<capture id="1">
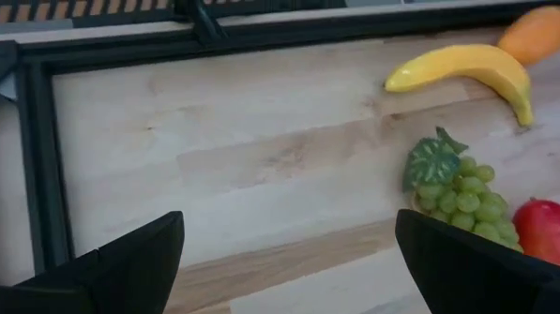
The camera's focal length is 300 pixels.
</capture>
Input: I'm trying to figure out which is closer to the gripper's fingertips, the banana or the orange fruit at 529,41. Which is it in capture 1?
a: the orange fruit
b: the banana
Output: b
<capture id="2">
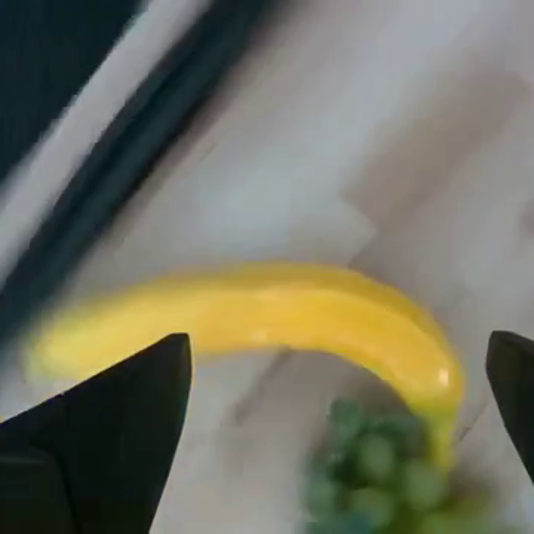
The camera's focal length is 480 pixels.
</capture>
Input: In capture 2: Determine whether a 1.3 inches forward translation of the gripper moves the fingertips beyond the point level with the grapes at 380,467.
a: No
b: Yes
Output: a
